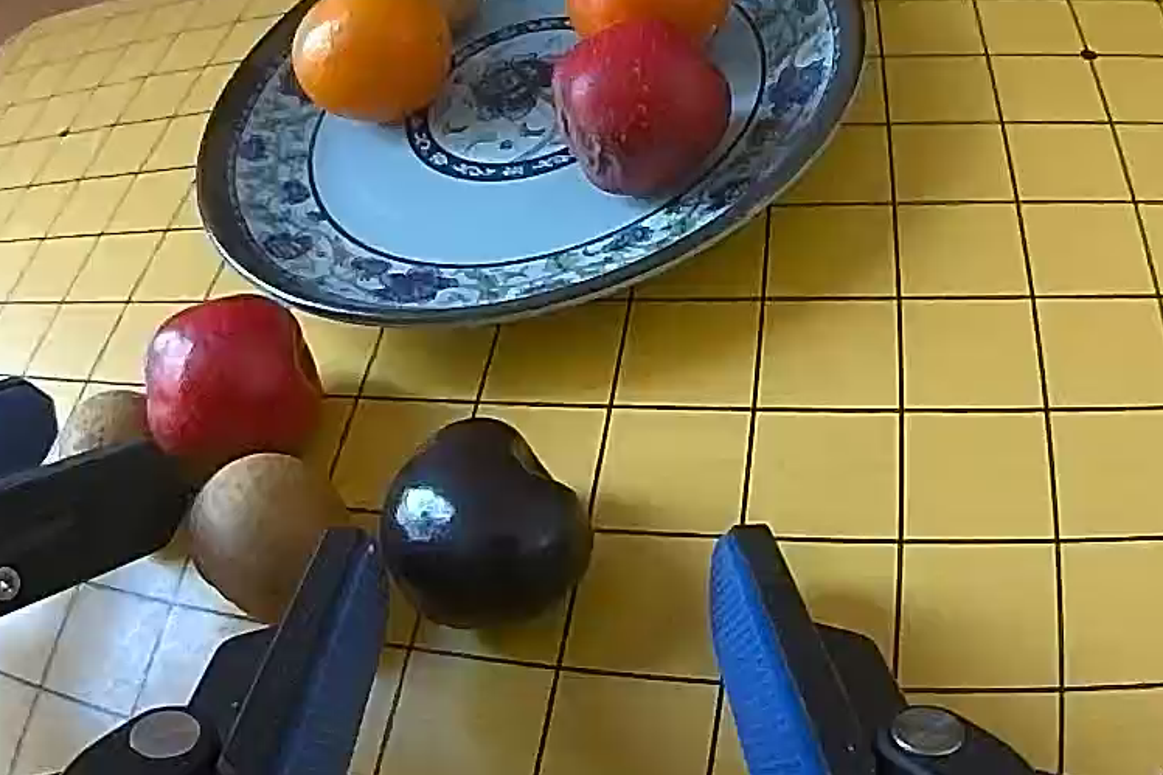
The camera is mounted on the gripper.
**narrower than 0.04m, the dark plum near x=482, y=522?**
yep

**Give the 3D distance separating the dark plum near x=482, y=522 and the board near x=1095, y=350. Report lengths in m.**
approximately 0.103m

